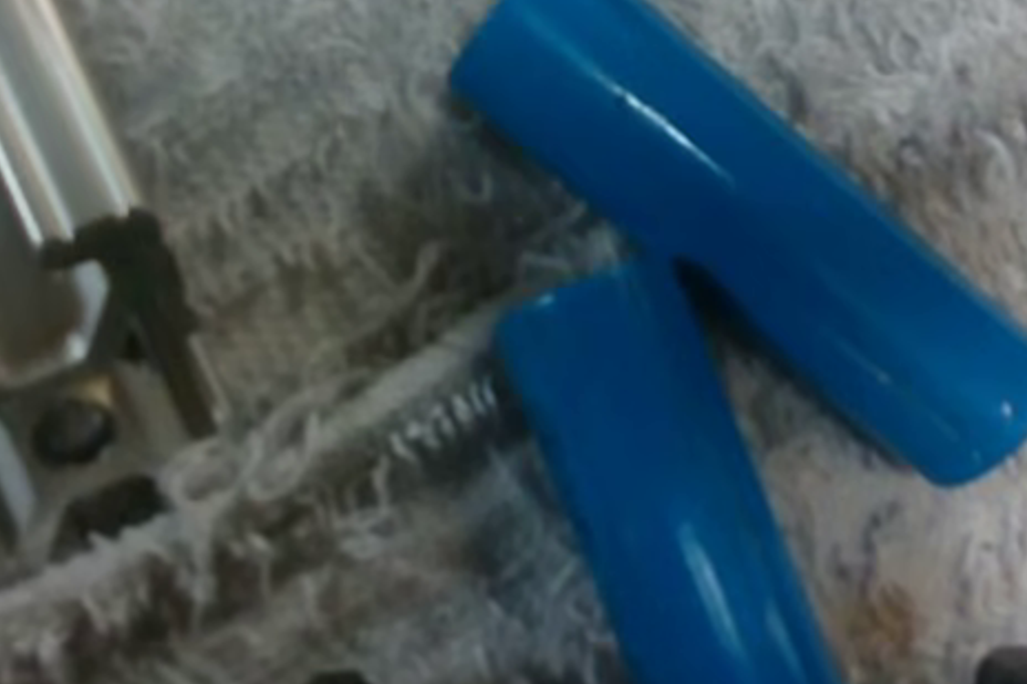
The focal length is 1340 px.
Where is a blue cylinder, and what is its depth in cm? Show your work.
Location: (572, 67)
Endpoints: (498, 0), (1015, 448)
Size in pixels = √((1015 - 498)² + (448 - 0)²) = 684 px
Real size ≈ 6.4 cm
Depth = focal length · real size / size in pixels = 1340 · 6.4 / 684 = 12.5 cm
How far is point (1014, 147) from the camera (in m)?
0.151
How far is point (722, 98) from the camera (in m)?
0.127
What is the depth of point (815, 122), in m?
0.145
